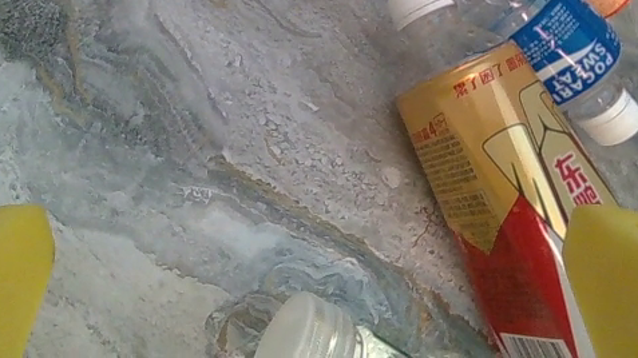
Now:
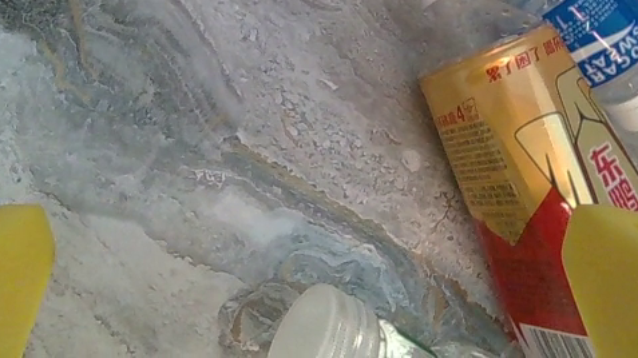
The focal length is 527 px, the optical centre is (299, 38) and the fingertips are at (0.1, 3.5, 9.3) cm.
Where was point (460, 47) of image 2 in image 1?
[432, 67]
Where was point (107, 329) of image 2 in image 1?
[99, 338]
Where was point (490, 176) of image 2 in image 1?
[462, 188]
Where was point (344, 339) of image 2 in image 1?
[320, 342]
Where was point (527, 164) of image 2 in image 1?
[495, 174]
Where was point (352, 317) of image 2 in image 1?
[328, 320]
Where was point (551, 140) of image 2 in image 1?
[516, 150]
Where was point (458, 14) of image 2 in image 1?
[428, 36]
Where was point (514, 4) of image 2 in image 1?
[485, 28]
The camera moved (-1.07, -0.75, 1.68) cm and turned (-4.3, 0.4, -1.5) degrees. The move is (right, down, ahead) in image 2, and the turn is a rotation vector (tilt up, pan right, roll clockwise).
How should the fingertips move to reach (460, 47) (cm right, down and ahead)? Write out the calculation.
In image 1: (432, 67)
Lens distortion: small
Without the rotation = (432, 67) rotated by (4.3, -0.4, 1.5) degrees = (428, 31)
Disparity in x = 428 − 460 = -32 px
Pixels from centre = 428 − 299 = 129 px
Depth = (focal length × move right − pixels from centre × move ahead) ÷ disparity = (527 × (-1.07) − 129 × 1.68) ÷ (-32) = (-563.89 − 216.72) ÷ (-32) = -780.61 ÷ (-32) = 24.4 cm
Right of the camera = (x − centre x) × depth ÷ focal length = (460 − 299) × 24.4 ÷ 527 = 7.5 cm
Down from the camera = (y − centre y) × depth ÷ focal length = (47 − 38) × 24.4 ÷ 527 = 0.4 cm
From the fingertips = (right, down, depth) − fingertips = (7.5, 0.4, 24.4) − (0.1, 3.5, 9.3) = (7.4, -3.1, 15.1) cm
Between the fingers? no
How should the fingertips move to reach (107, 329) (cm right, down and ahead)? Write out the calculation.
In image 1: (99, 338)
Lens distortion: small
Without the rotation = (99, 338) rotated by (4.3, -0.4, 1.5) degrees = (95, 283)
Disparity in y = 283 − 329 = -46 px
Pixels from centre = 283 − 38 = 245 px
Depth = (focal length × move down − pixels from centre × move ahead) ÷ disparity = (527 × (-0.75) − 245 × 1.68) ÷ (-46) = (-395.25 − 411.6) ÷ (-46) = -806.85 ÷ (-46) = 17.5 cm
Right of the camera ≈ -6.5 cm
Down from the camera ≈ 9.8 cm
From the fingertips = (right, down, depth) − fingertips = (-6.5, 9.8, 17.5) − (0.1, 3.5, 9.3) = (-6.6, 6.3, 8.2) cm
Between the fingers? no
